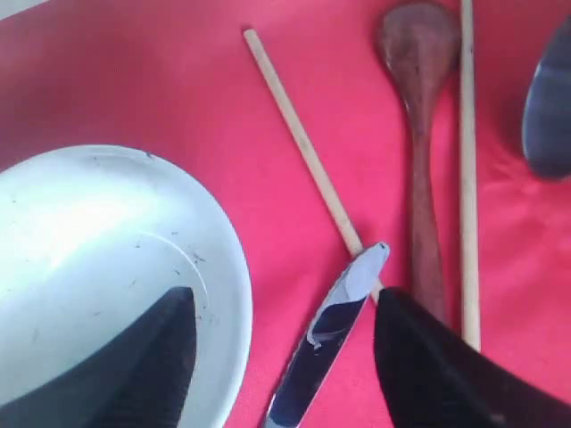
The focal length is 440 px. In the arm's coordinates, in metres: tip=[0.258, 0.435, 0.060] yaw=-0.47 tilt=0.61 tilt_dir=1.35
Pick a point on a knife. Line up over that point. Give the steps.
Knife: at (332, 325)
Where the gripper would land: (311, 313)
Error right in the picture ≈ 0.009 m
Error up in the picture ≈ -0.004 m
Picture right, in the arm's axes = (cos(yaw), sin(yaw)) = (cos(-0.47), sin(-0.47)) = (0.892, -0.453)
Picture up, in the arm's axes = (-sin(yaw), cos(yaw)) = (0.453, 0.892)
Move = error right × picture right + error up × picture up = 0.009 × (0.892, -0.453) + (-0.004) × (0.453, 0.892) = (0.006, -0.008) m
Goal = tip + move = (0.258, 0.435) + (0.006, -0.008) = (0.264, 0.427) m
Length of the move = √(0.006² + (-0.008)²) = 0.010 m
Lined up before moving (within 0.02 m)? 0.010 < 0.02, so yes
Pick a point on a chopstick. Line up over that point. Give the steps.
Chopstick: at (319, 176)
Where the gripper would land: (311, 313)
Error right in the picture ≈ 0.003 m
Error up in the picture ≈ 0.062 m
Picture right, in the arm's axes = (cos(yaw), sin(yaw)) = (cos(-0.47), sin(-0.47)) = (0.892, -0.453)
Picture up, in the arm's axes = (-sin(yaw), cos(yaw)) = (0.453, 0.892)
Move = error right × picture right + error up × picture up = 0.003 × (0.892, -0.453) + 0.062 × (0.453, 0.892) = (0.031, 0.054) m
Goal = tip + move = (0.258, 0.435) + (0.031, 0.054) = (0.289, 0.489) m
Length of the move = √(0.031² + 0.054²) = 0.062 m
Lined up before moving (within 0.02 m)? 0.062 ≥ 0.02, so no
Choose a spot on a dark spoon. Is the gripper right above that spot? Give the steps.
Dark spoon: at (417, 40)
Where the gripper would land: (311, 313)
Error right in the picture ≈ 0.050 m
Error up in the picture ≈ 0.129 m
Picture right, in the arm's axes = (cos(yaw), sin(yaw)) = (cos(-0.47), sin(-0.47)) = (0.892, -0.453)
Picture up, in the arm's axes = (-sin(yaw), cos(yaw)) = (0.453, 0.892)
Move = error right × picture right + error up × picture up = 0.050 × (0.892, -0.453) + 0.129 × (0.453, 0.892) = (0.103, 0.092) m
Goal = tip + move = (0.258, 0.435) + (0.103, 0.092) = (0.361, 0.527) m
Length of the move = √(0.103² + 0.092²) = 0.138 m
Lined up (within 0.02 m)? 0.138 ≥ 0.02, so no
